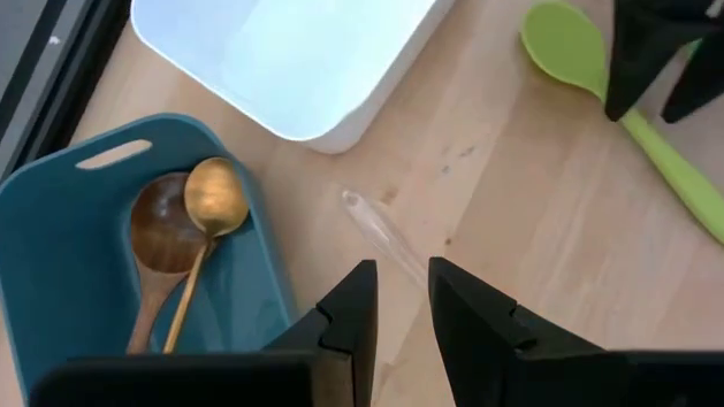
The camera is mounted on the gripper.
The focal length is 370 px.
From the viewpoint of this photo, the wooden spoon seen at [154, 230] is 9.8 inches away.
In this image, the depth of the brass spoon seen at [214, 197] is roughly 9.6 inches.
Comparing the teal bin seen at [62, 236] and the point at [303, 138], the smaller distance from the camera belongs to the point at [303, 138].
